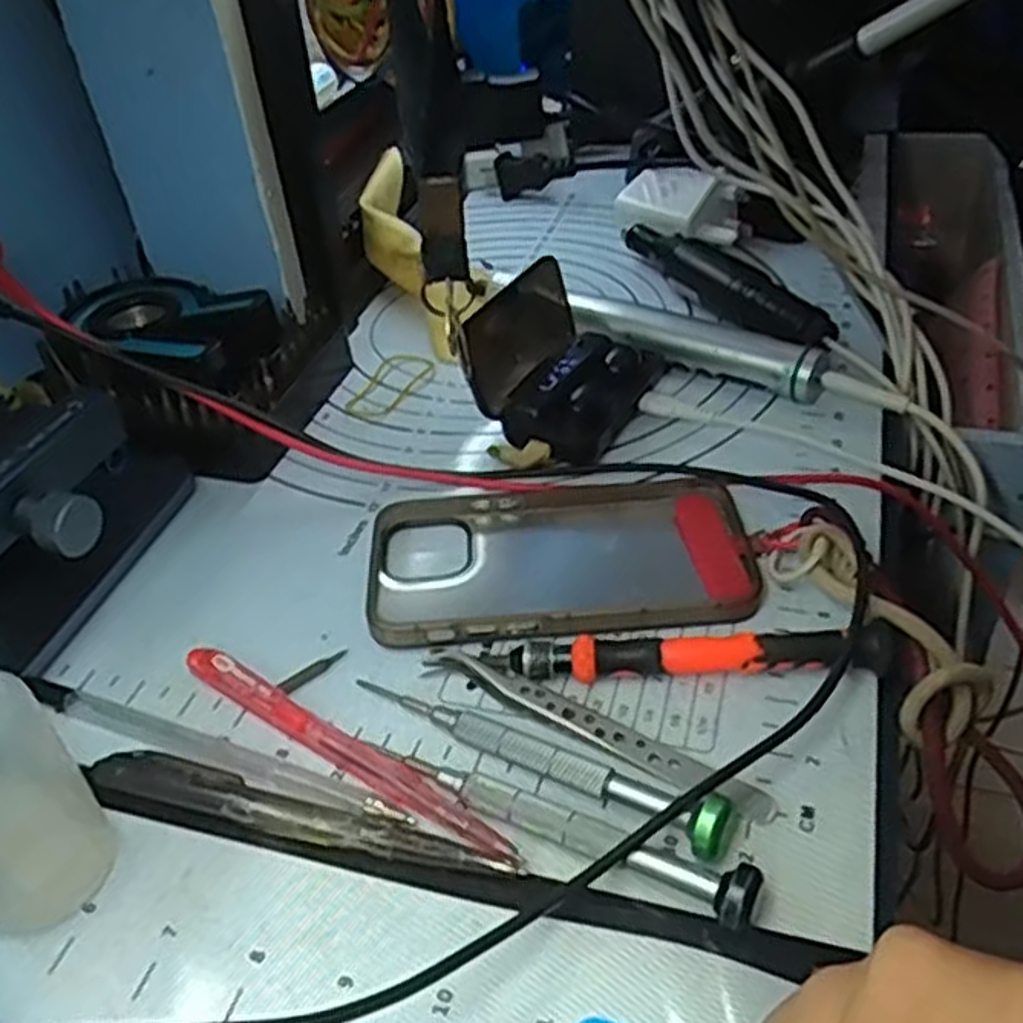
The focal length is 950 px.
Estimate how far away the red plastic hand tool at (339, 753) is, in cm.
28.4
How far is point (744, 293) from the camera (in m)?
0.469
